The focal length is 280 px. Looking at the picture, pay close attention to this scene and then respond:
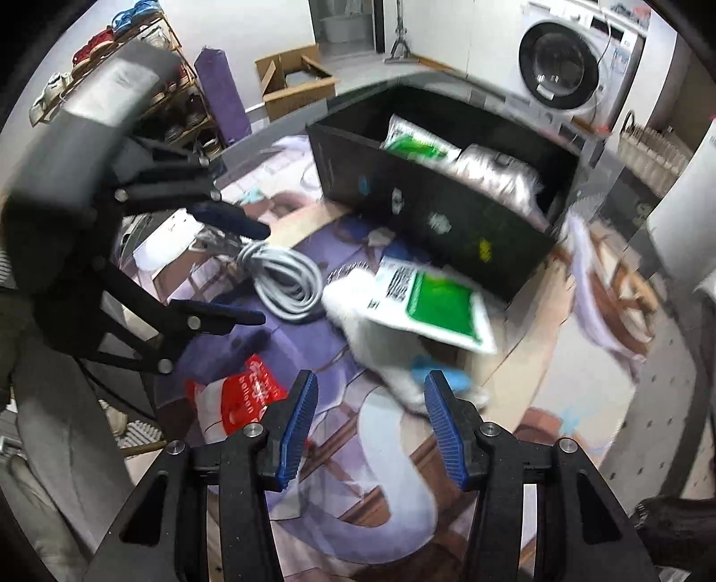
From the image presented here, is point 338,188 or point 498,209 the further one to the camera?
point 338,188

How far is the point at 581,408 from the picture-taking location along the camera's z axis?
136 millimetres

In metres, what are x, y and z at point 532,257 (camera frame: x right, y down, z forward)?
(0.085, -0.028, 0.125)

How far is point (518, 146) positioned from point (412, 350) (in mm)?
185

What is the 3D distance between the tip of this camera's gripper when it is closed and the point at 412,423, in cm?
3.8

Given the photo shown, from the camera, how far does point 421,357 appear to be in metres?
0.146

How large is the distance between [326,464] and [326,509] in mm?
29

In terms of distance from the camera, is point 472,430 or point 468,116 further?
point 468,116

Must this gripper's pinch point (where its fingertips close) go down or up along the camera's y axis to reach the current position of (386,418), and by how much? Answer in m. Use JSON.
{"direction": "down", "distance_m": 0.025}

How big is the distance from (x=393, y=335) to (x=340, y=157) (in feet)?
0.404

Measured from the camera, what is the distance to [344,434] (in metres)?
0.144

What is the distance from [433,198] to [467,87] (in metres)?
0.493

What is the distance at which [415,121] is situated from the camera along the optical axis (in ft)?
0.695

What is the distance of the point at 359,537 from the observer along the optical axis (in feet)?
0.384

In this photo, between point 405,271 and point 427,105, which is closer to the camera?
point 405,271

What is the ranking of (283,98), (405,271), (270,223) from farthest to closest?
(283,98)
(270,223)
(405,271)

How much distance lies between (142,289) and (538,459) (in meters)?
0.173

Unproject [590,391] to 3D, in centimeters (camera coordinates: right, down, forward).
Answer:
(15.3, 5.6, 14.0)

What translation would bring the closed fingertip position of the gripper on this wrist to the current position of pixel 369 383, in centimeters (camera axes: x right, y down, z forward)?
(-0.2, 0.6, 2.6)

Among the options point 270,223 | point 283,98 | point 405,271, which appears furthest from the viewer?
point 283,98

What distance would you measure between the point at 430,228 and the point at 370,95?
131mm

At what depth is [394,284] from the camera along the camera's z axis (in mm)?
153

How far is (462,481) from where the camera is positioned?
63 millimetres

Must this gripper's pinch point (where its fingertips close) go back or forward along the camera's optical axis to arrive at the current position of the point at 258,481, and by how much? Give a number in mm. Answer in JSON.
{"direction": "back", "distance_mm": 69}

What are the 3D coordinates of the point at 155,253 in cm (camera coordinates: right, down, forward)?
(-22.2, -5.9, 21.5)

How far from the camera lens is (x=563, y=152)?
0.146 m

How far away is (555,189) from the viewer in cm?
17.4
